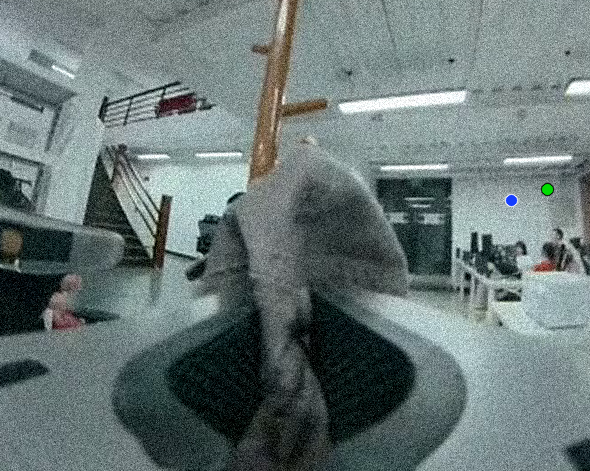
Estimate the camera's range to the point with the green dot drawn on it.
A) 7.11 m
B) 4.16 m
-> B
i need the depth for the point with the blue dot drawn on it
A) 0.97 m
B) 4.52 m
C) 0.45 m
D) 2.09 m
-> B
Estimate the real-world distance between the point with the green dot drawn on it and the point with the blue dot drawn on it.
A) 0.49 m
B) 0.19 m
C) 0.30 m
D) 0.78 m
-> D
